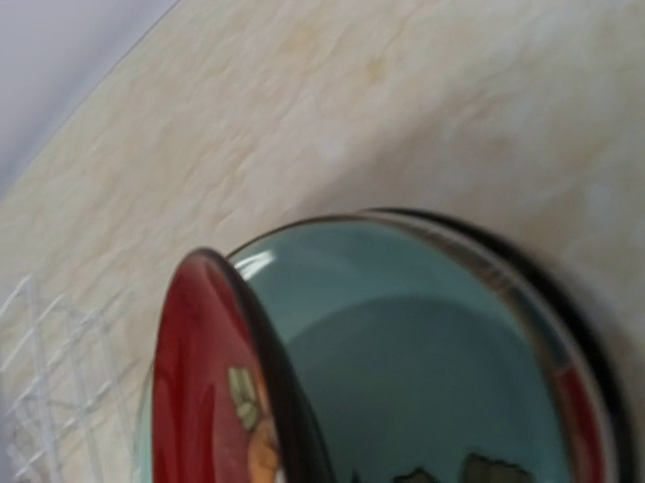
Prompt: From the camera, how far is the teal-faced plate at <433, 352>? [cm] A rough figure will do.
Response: 16

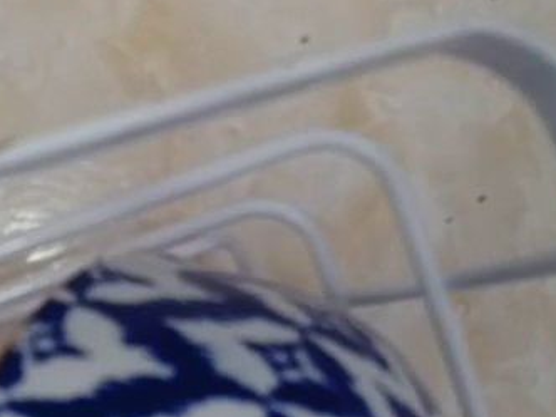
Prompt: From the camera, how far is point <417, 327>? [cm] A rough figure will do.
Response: 22

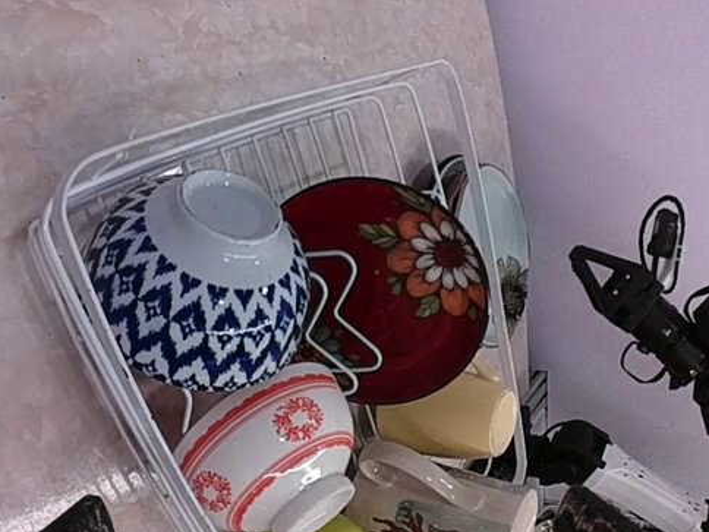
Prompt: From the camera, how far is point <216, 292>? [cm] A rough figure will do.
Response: 19

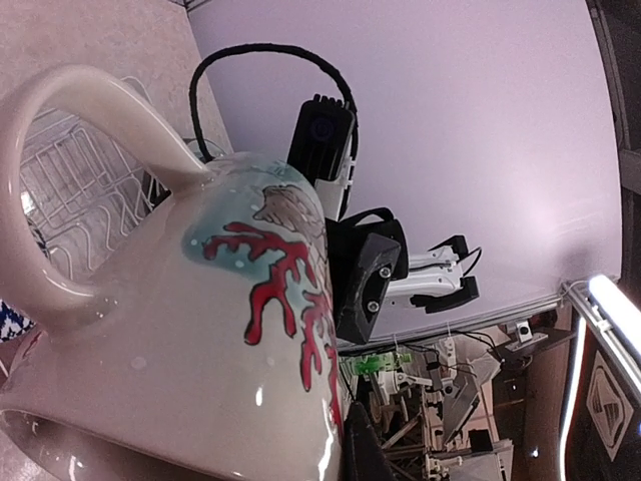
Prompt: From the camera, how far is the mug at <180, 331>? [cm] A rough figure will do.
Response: 7

